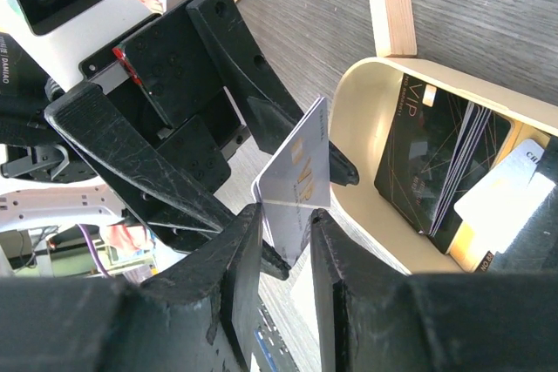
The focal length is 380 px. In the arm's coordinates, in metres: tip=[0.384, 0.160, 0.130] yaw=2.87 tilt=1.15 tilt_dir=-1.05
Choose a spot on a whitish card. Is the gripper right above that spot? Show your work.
Whitish card: pixel (503, 189)
Where the gripper would land: (446, 182)
Offset right in the image: about 0.032 m
Offset up in the image: about 0.004 m
Image right, in the arm's axes = (cos(yaw), sin(yaw)) = (cos(2.87), sin(2.87)) = (-0.963, 0.268)
Image up, in the arm's axes = (-sin(yaw), cos(yaw)) = (-0.268, -0.963)
Move = offset right * image right + offset up * image up = 0.032 * (-0.963, 0.268) + 0.004 * (-0.268, -0.963) = (-0.032, 0.005) m
Target = tip + move = (0.384, 0.160) + (-0.032, 0.005) = (0.352, 0.165) m
Length of the move = sqrt((-0.032)^2 + 0.005^2) = 0.032 m
Lined up (within 0.02 m)? 0.032 >= 0.02, so no
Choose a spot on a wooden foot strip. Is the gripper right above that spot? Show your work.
Wooden foot strip: pixel (390, 6)
Where the gripper would land: (446, 182)
Offset right in the image: about -0.042 m
Offset up in the image: about 0.098 m
Image right, in the arm's axes = (cos(yaw), sin(yaw)) = (cos(2.87), sin(2.87)) = (-0.963, 0.268)
Image up, in the arm's axes = (-sin(yaw), cos(yaw)) = (-0.268, -0.963)
Move = offset right * image right + offset up * image up = -0.042 * (-0.963, 0.268) + 0.098 * (-0.268, -0.963) = (0.014, -0.106) m
Target = tip + move = (0.384, 0.160) + (0.014, -0.106) = (0.398, 0.054) m
Length of the move = sqrt(0.014^2 + (-0.106)^2) = 0.107 m
Lined up (within 0.02 m)? 0.107 >= 0.02, so no
